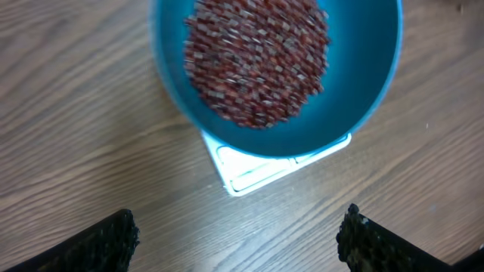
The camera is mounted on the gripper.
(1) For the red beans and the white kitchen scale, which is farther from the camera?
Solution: The white kitchen scale
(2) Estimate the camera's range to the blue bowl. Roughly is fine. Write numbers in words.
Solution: One hundred ninety-four millimetres
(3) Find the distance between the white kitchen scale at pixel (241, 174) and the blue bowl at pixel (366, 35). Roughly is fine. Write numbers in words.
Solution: One hundred sixty-nine millimetres
